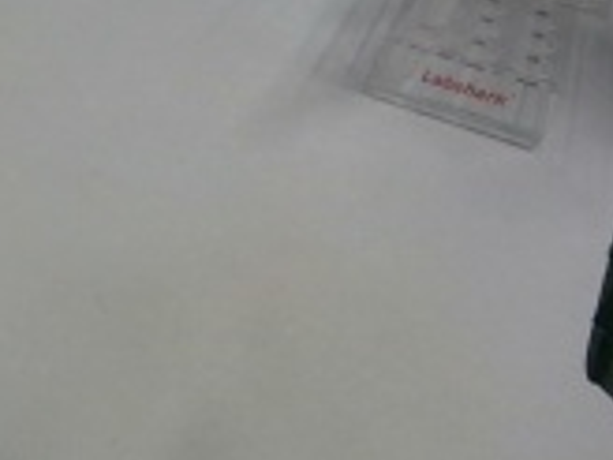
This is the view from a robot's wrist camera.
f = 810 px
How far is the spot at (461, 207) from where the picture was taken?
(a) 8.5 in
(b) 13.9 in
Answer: b
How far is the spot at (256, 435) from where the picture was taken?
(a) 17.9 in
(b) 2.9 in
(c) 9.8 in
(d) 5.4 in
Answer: c
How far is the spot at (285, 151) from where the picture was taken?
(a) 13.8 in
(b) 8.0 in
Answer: a
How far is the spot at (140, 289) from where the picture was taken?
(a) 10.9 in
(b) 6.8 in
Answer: a
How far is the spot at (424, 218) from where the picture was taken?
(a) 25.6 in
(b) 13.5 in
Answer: b
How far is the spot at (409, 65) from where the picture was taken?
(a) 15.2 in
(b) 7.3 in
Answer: a
